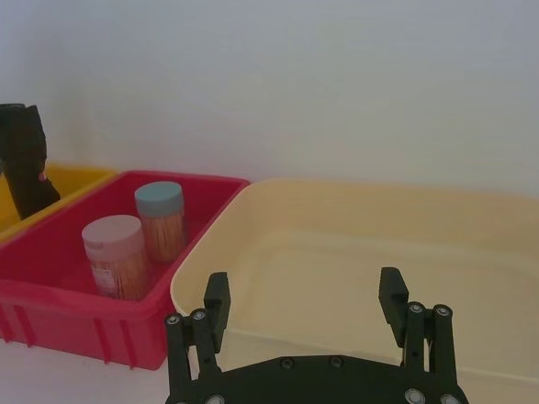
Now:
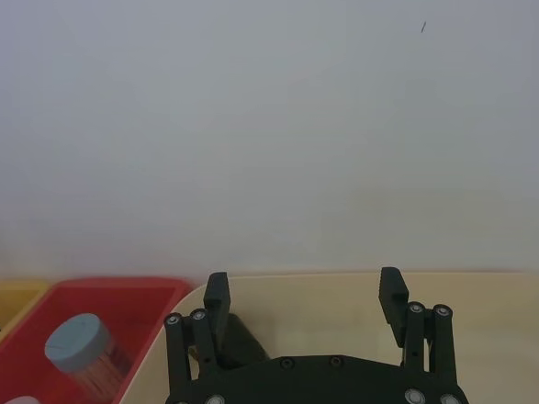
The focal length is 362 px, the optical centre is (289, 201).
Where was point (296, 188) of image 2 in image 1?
[365, 107]
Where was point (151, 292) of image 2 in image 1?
[213, 188]
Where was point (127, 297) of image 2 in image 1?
[189, 190]
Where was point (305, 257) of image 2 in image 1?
[354, 174]
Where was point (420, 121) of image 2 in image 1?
[473, 60]
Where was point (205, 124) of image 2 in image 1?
[309, 41]
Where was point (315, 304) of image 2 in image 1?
[359, 210]
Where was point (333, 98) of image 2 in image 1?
[415, 33]
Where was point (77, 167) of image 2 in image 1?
[182, 67]
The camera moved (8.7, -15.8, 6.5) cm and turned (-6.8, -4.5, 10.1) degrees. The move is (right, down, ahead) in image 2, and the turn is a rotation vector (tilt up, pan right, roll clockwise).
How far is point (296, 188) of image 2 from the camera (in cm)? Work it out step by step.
Match in image 1: (365, 107)
Lens distortion: small
Corrected for the turn = (365, 107) rotated by (6.8, 4.5, -10.1) degrees = (376, 42)
Shift in y = 42 - 188 = -146 px
Pixels from centre = 42 - 201 = -159 px
Depth = (focal length × move down - pixels from centre × move ahead) / shift = (362 × (-15.8) - (-159) × 6.5) / (-146) = (-5719.6 - (-1033.5)) / (-146) = -4686.1 / (-146) = 32.1 cm
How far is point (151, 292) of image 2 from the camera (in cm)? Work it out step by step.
Match in image 1: (213, 188)
Lens distortion: small
Corrected for the turn = (213, 188) rotated by (6.8, 4.5, -10.1) degrees = (237, 156)
Shift in y = 156 - 292 = -136 px
Pixels from centre = 156 - 201 = -45 px
Depth = (focal length × move down - pixels from centre × move ahead) / shift = (362 × (-15.8) - (-45) × 6.5) / (-136) = (-5719.6 - (-292.5)) / (-136) = -5427.1 / (-136) = 39.9 cm
